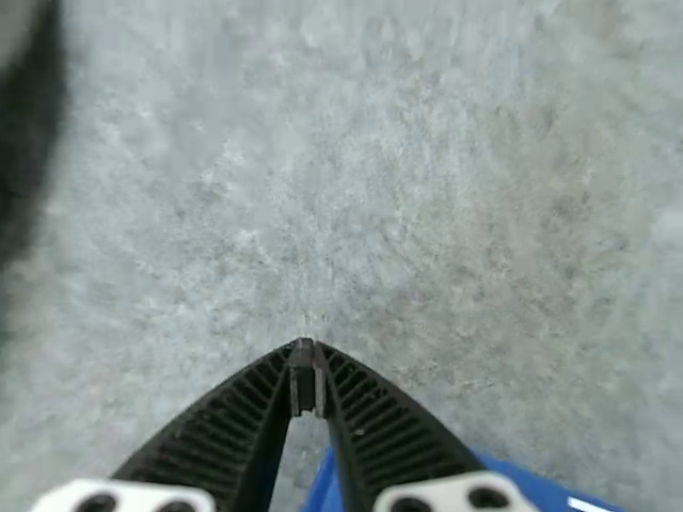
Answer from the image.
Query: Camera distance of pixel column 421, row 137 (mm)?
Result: ~156 mm
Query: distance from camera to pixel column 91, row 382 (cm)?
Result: ~14.7 cm
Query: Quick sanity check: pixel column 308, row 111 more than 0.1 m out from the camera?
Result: yes
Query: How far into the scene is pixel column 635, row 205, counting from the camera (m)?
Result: ~0.166 m
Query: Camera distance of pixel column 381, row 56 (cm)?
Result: ~15.3 cm
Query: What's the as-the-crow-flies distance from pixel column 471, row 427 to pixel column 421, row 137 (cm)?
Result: ~9.6 cm
